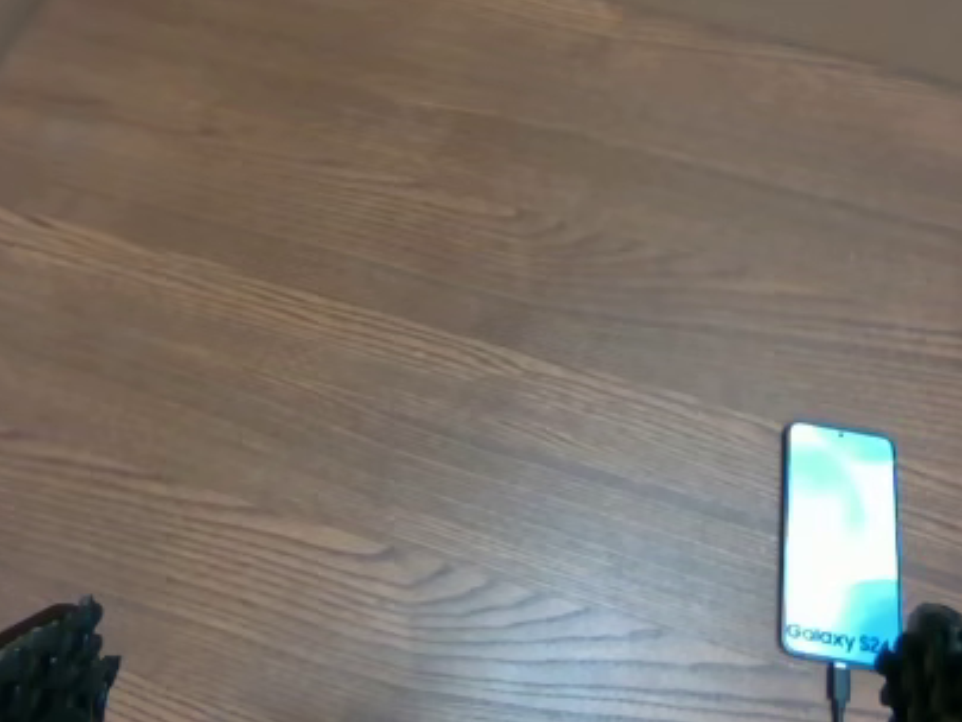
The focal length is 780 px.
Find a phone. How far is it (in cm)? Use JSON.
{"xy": [842, 549], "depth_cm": 51.1}
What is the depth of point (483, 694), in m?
0.473
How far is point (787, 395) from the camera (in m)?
0.560
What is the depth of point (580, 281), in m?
0.592
